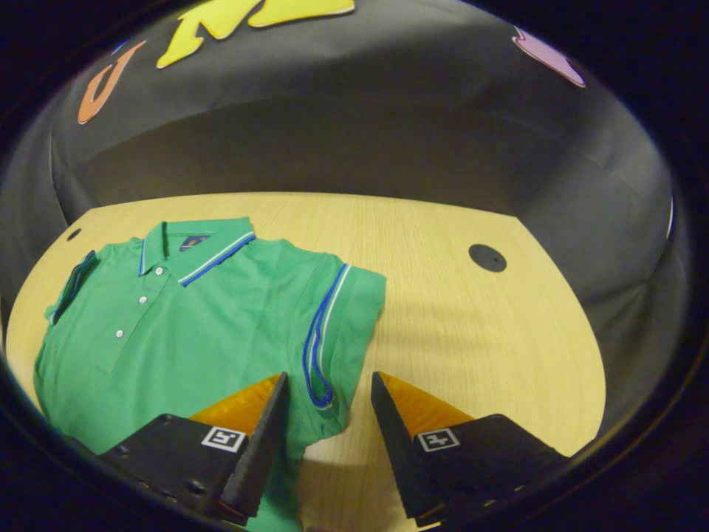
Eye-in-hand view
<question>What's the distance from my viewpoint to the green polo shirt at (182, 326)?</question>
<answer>15.0 centimetres</answer>
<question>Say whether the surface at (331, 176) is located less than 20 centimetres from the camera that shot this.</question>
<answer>no</answer>
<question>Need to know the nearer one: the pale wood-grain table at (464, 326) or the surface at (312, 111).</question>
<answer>the pale wood-grain table at (464, 326)</answer>
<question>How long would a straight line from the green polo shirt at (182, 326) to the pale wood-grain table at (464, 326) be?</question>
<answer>24.1 centimetres</answer>
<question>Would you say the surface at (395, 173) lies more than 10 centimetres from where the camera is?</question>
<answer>yes</answer>
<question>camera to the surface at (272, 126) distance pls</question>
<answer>25.2 centimetres</answer>
